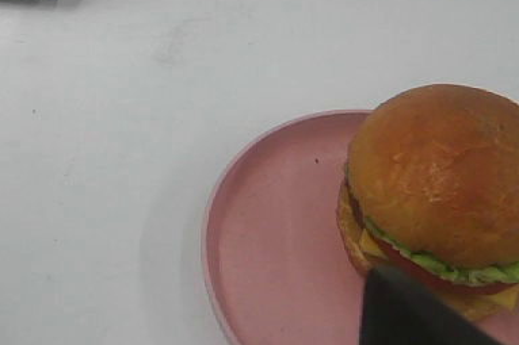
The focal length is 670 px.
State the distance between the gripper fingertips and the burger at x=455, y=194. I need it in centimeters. ~22 centimeters
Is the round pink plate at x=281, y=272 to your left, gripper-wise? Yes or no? no
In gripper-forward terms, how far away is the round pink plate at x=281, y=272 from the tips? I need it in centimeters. ~22 centimeters
